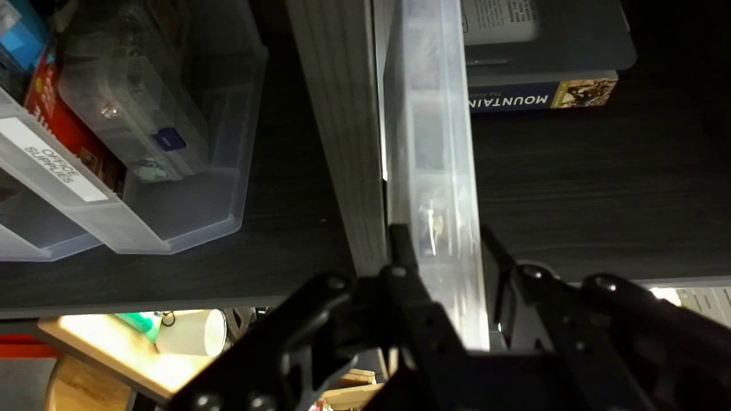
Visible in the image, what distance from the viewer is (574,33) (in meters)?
0.39

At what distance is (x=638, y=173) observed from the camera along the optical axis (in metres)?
0.40

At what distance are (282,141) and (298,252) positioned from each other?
0.469 ft

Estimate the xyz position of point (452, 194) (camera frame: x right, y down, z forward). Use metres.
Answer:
(0.033, -0.004, 0.158)

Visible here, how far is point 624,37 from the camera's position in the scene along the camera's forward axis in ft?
1.24

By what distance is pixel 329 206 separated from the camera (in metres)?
0.41

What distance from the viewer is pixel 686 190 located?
1.281 ft

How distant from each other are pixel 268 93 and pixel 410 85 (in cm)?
38.1

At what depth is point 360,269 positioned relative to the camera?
1.078ft

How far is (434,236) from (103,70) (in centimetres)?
30.1

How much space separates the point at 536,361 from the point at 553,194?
33.9cm

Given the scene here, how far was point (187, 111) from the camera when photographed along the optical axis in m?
0.40

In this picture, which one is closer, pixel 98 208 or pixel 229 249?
pixel 98 208

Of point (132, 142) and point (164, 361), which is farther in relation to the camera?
point (164, 361)

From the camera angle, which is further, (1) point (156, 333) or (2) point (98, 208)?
(1) point (156, 333)

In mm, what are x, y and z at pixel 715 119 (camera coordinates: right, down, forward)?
(345, -85, 415)

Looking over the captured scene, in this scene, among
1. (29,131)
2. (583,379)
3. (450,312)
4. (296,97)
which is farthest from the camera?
(296,97)

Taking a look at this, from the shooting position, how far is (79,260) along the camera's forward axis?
405mm

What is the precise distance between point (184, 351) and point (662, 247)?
0.87 m

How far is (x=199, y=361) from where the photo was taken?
1085 mm

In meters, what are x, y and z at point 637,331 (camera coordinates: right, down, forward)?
(0.071, 0.033, 0.110)

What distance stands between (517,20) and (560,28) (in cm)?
4.0

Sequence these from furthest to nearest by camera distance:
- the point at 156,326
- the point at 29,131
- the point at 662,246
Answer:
the point at 156,326 → the point at 662,246 → the point at 29,131
